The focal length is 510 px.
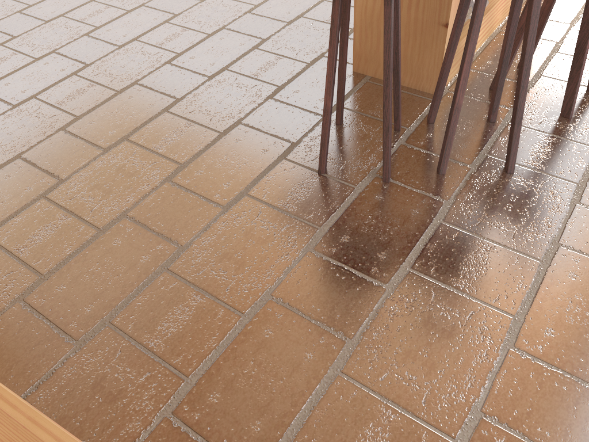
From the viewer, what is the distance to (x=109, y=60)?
3324 mm

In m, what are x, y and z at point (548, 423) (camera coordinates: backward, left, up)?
(-1.54, -0.77, -0.61)

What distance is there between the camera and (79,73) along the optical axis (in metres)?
3.23

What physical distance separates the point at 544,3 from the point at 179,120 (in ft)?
6.58

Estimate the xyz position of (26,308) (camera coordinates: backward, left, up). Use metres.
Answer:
(-1.97, 1.03, -0.34)

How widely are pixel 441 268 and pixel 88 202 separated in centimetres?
160

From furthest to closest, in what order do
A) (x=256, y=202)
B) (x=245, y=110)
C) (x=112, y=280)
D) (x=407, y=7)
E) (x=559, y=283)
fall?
(x=245, y=110) > (x=407, y=7) > (x=256, y=202) > (x=112, y=280) > (x=559, y=283)

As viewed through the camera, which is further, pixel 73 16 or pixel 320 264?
pixel 73 16

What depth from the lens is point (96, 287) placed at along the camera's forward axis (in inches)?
79.4

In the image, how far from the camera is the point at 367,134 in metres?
2.59

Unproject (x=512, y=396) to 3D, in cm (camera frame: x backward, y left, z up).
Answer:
(-161, -69, -55)

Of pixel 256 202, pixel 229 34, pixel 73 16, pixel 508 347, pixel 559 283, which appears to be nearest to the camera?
pixel 508 347

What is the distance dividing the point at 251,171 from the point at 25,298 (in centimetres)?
110

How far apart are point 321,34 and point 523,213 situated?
6.22ft

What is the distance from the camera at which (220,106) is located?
113 inches

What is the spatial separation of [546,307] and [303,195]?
108 cm

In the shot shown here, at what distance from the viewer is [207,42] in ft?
11.2

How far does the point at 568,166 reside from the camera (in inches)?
91.8

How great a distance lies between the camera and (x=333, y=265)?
2.02 metres

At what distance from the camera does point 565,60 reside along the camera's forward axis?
297 cm

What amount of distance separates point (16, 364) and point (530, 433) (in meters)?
1.72

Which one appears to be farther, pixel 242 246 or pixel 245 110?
pixel 245 110

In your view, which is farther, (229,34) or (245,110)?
(229,34)
